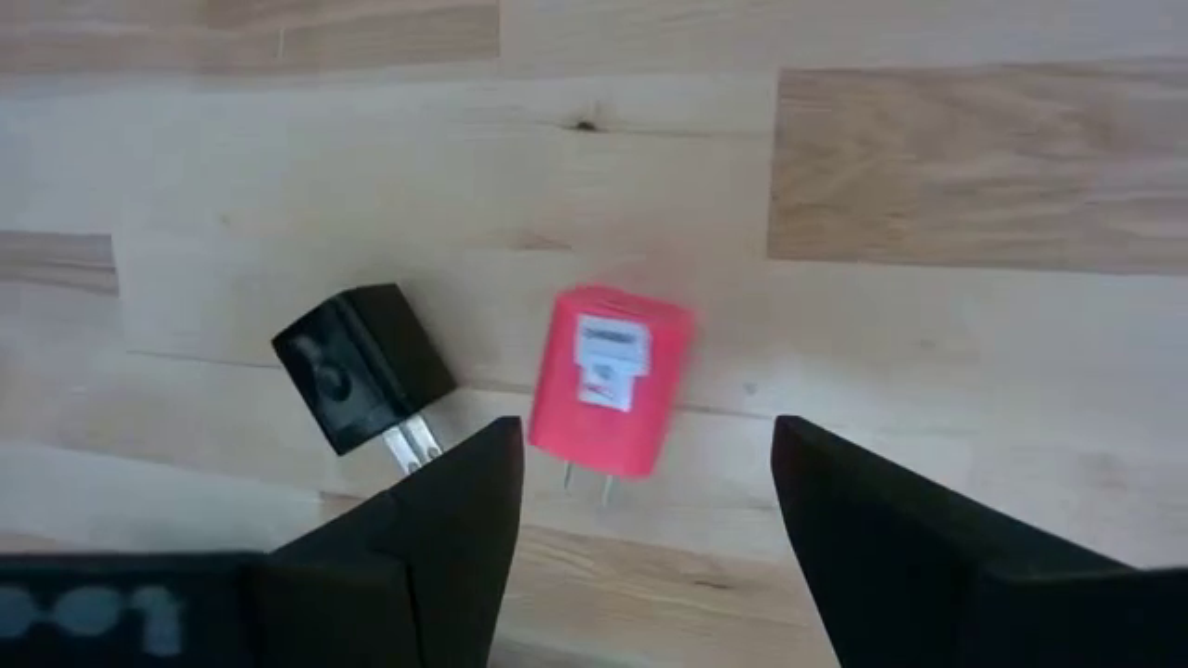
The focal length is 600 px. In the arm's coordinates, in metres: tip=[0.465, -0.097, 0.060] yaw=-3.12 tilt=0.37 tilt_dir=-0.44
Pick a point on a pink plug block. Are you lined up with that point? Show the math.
Pink plug block: pixel (620, 334)
Where the gripper would land: (708, 369)
Gap right in the picture ≈ -0.015 m
Gap up in the picture ≈ 0.015 m
Picture right, in the arm's axes = (cos(yaw), sin(yaw)) = (cos(-3.12), sin(-3.12)) = (-1.000, -0.022)
Picture up, in the arm's axes = (-sin(yaw), cos(yaw)) = (0.022, -1.000)
Move = gap right × picture right + gap up × picture up = -0.015 × (-1.000, -0.022) + 0.015 × (0.022, -1.000) = (0.015, -0.015) m
New position = tip + move = (0.465, -0.097) + (0.015, -0.015) = (0.480, -0.112) m
Length of the move = √(0.015² + (-0.015)²) = 0.021 m
Lined up (within 0.02 m)? 0.021 ≥ 0.02, so no
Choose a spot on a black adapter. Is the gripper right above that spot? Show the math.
Black adapter: pixel (357, 353)
Where the gripper would land: (708, 369)
Gap right in the picture ≈ -0.087 m
Gap up in the picture ≈ 0.006 m
Picture right, in the arm's axes = (cos(yaw), sin(yaw)) = (cos(-3.12), sin(-3.12)) = (-1.000, -0.022)
Picture up, in the arm's axes = (-sin(yaw), cos(yaw)) = (0.022, -1.000)
Move = gap right × picture right + gap up × picture up = -0.087 × (-1.000, -0.022) + 0.006 × (0.022, -1.000) = (0.087, -0.004) m
New position = tip + move = (0.465, -0.097) + (0.087, -0.004) = (0.552, -0.101) m
Length of the move = √(0.087² + (-0.004)²) = 0.087 m
Lined up (within 0.02 m)? 0.087 ≥ 0.02, so no
